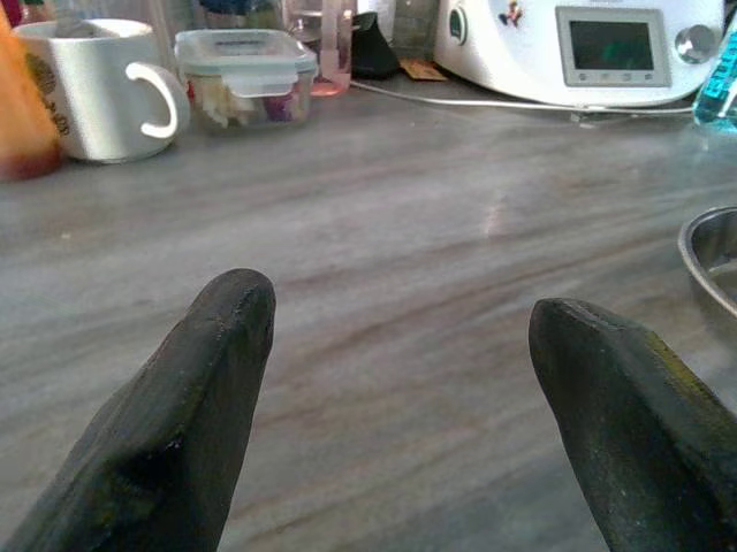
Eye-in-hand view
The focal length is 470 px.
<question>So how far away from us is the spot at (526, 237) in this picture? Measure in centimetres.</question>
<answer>26.6 cm</answer>
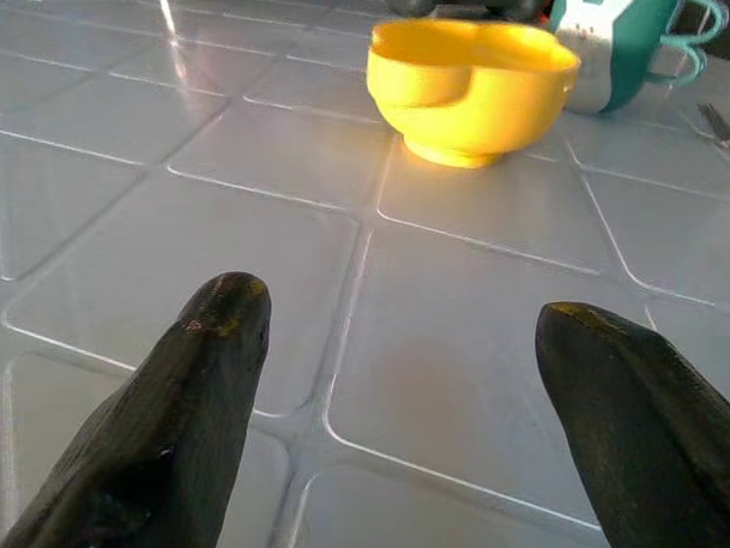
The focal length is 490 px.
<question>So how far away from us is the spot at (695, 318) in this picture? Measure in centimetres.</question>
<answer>17.6 cm</answer>
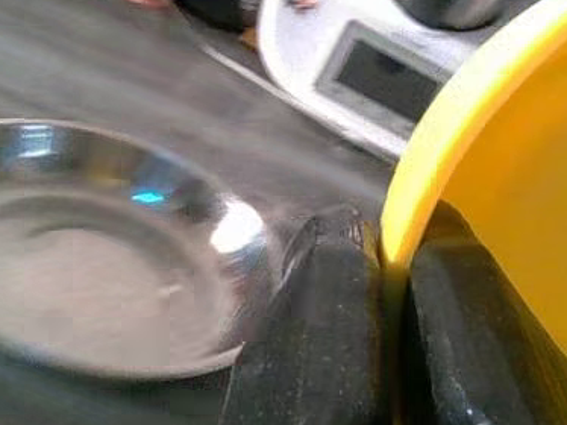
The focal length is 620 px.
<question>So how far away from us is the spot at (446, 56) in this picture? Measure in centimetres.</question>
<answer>58.2 cm</answer>
